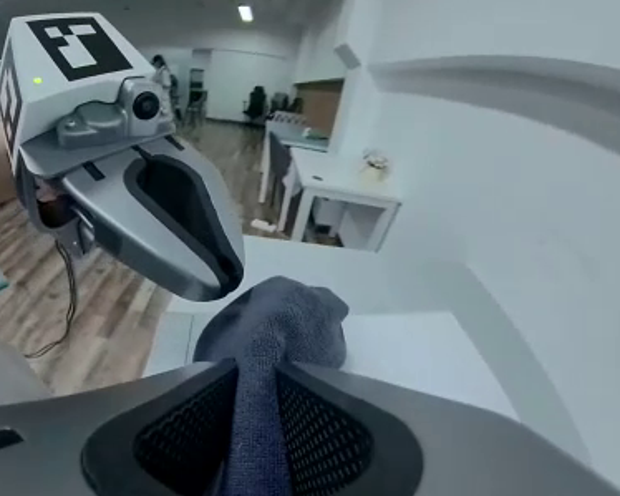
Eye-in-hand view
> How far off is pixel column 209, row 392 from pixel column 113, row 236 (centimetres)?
8.5
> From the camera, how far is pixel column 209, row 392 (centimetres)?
8.0
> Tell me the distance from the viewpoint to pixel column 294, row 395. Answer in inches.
3.6
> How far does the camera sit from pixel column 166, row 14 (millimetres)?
3314
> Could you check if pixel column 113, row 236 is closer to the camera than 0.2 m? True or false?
True
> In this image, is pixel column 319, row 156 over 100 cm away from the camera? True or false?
True
